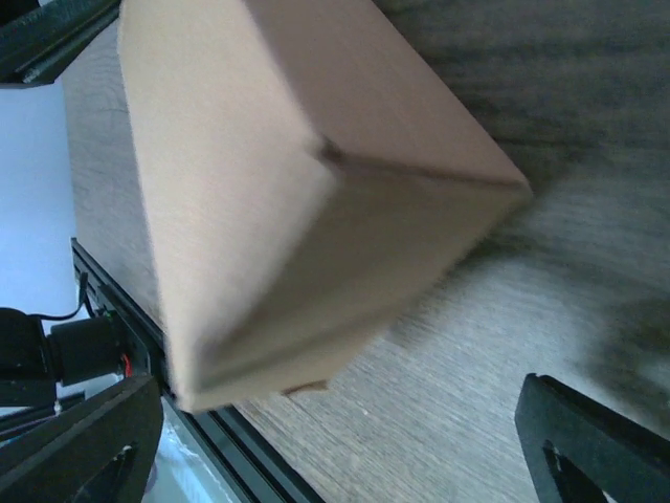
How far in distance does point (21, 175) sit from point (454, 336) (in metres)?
0.692

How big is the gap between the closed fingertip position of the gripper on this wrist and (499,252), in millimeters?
62

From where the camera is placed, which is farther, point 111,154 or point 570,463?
point 111,154

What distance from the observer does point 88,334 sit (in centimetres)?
40.1

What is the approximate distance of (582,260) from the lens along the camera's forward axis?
3.97 inches

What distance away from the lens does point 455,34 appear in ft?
0.387

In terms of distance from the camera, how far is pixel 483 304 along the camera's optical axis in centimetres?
12.3

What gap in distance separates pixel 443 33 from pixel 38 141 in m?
0.674

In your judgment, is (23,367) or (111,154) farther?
(111,154)

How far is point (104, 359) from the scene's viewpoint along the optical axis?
16.00 inches

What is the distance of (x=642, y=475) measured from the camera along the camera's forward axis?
0.190 ft

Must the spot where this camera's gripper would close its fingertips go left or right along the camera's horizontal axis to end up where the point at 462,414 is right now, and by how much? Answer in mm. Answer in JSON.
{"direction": "right", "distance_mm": 41}

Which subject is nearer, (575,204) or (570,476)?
(570,476)

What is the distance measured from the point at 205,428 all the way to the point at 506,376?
0.255 m

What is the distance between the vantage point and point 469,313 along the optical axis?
5.00 inches

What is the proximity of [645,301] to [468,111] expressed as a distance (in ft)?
0.217

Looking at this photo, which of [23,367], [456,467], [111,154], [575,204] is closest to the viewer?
[575,204]

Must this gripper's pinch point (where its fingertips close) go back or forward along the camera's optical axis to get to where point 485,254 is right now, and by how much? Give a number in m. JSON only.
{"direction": "forward", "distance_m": 0.025}

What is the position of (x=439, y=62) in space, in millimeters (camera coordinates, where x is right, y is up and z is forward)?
(32, 58, 124)

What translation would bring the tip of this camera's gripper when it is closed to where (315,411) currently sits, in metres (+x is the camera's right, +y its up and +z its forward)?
(-0.010, -0.043, 0.103)

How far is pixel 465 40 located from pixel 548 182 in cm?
4.8

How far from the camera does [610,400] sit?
0.100 m

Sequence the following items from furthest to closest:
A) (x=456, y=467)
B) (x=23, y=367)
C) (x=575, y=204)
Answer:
(x=23, y=367) → (x=456, y=467) → (x=575, y=204)

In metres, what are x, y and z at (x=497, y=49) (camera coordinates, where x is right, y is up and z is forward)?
(0.045, 0.055, 0.110)

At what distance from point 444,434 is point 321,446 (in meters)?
0.079

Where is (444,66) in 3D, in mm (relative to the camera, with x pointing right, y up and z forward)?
(34, 56, 122)

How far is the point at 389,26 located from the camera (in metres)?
0.131
